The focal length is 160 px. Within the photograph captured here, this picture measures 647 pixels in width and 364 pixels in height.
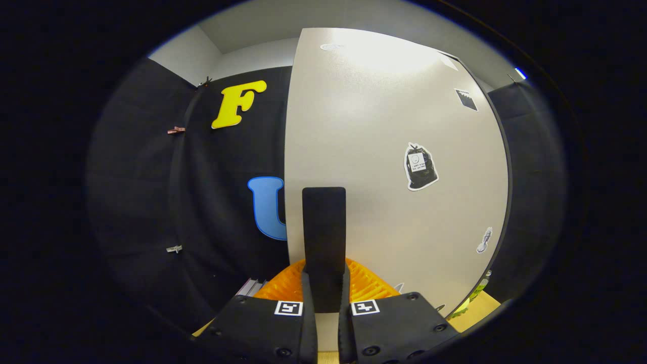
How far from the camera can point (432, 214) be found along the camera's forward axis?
15.6 cm

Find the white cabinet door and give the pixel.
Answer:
(383,151)
